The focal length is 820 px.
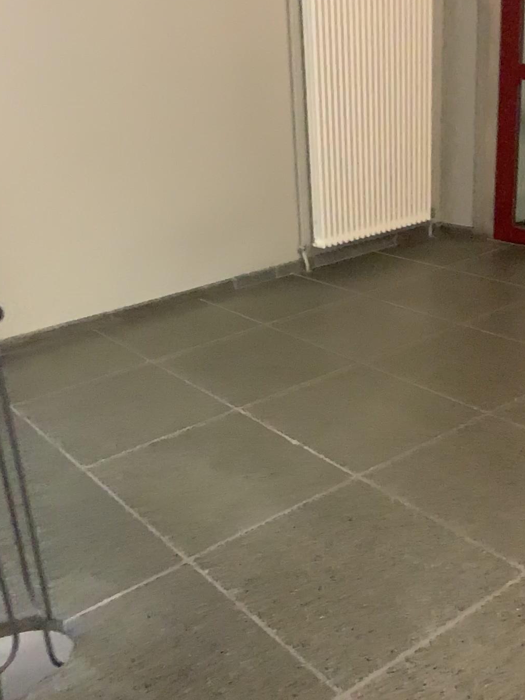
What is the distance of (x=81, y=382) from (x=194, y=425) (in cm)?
74

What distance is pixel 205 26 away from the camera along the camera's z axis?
4.35 meters

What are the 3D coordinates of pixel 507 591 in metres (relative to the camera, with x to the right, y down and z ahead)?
(0.65, 0.64, 2.17)

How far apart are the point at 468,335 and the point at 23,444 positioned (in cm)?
207

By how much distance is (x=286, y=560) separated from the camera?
2.38m

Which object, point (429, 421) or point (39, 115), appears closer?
point (429, 421)

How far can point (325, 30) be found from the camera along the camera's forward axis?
4680mm

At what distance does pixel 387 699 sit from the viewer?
1863 millimetres

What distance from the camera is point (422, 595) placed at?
219cm

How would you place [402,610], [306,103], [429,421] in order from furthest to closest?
[306,103] → [429,421] → [402,610]

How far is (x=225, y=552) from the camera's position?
8.00 ft

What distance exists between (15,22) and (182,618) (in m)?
2.87

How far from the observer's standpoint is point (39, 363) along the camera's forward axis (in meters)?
3.97

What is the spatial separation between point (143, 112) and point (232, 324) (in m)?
1.20

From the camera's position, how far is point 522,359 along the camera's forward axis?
3.57 m

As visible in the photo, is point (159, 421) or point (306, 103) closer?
point (159, 421)

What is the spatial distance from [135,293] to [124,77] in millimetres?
1134

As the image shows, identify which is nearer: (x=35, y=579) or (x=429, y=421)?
(x=35, y=579)

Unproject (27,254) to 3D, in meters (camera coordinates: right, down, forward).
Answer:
(-1.17, -0.47, 4.10)

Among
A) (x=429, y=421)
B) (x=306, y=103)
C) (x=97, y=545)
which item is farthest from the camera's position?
(x=306, y=103)

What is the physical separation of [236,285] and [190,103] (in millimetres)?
1067

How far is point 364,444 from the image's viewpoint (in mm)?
2977

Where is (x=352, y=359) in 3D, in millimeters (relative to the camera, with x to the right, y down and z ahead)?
(409, 42, 3715)
